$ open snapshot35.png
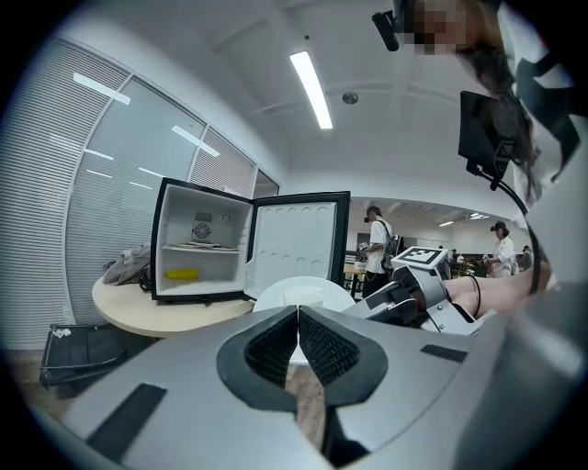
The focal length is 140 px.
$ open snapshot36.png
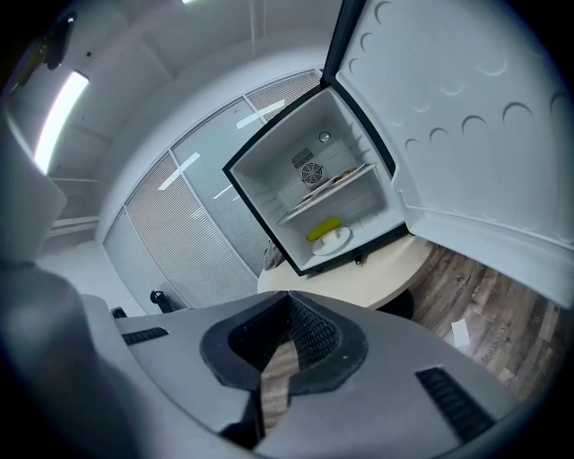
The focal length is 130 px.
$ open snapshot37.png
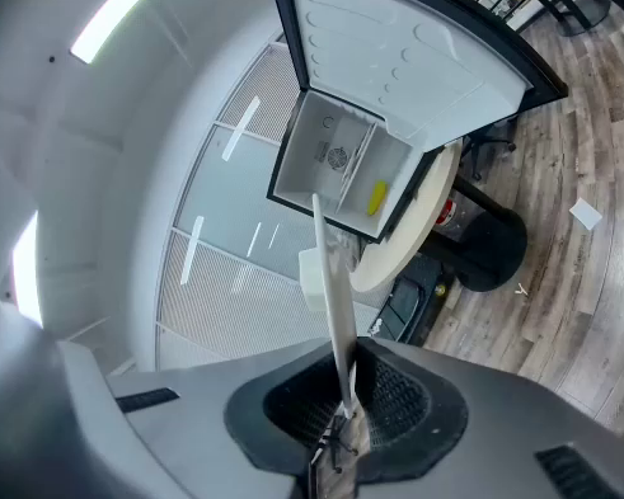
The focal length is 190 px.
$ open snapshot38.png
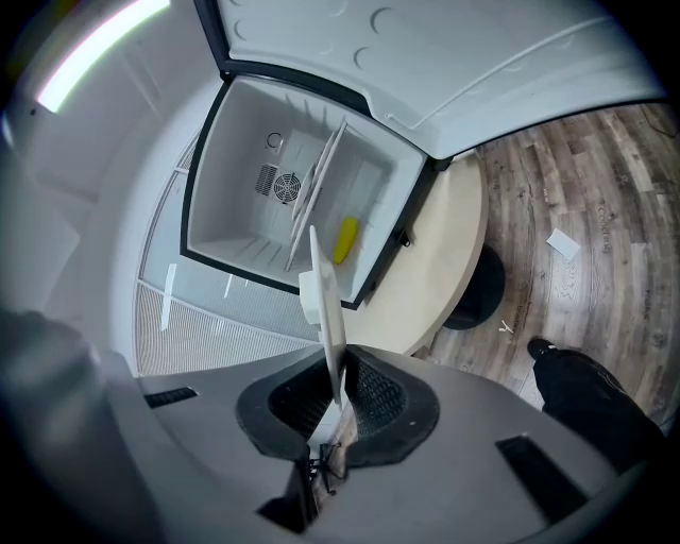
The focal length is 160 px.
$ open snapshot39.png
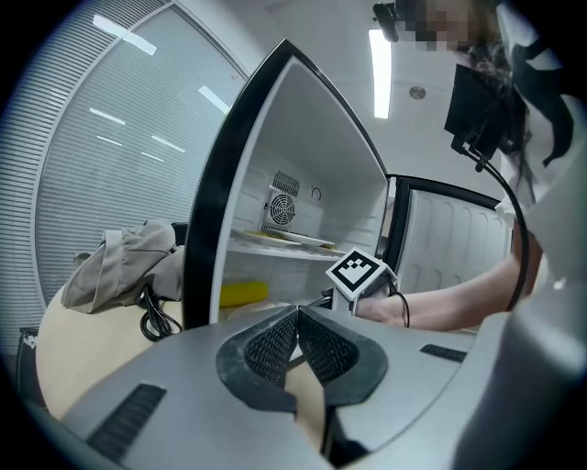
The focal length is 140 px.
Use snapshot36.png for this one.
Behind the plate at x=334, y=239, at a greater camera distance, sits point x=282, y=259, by 11 inches.
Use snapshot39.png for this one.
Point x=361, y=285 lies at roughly 6 inches from the camera.
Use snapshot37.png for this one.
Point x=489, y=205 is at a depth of 30 inches.
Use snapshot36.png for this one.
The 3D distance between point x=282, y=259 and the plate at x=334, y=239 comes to 15 inches.
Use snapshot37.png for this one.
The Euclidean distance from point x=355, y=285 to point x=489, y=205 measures 35 inches.
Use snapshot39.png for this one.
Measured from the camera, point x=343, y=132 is 8 inches away.
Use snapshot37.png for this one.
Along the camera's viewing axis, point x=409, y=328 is 47 inches out.
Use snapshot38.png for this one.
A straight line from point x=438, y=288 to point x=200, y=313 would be 68 inches long.
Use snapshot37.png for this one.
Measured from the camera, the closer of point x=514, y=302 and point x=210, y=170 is point x=514, y=302.
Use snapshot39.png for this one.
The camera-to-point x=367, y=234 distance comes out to 14 inches.
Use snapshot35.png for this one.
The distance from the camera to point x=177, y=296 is 16 inches.
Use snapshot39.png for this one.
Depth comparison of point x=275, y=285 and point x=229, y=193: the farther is point x=275, y=285.
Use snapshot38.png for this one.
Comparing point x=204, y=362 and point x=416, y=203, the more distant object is point x=204, y=362.
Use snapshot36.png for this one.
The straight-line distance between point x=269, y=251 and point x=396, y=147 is 29 inches.
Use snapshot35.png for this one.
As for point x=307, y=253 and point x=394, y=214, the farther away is point x=394, y=214.
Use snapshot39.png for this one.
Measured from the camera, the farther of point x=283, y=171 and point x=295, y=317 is point x=283, y=171.
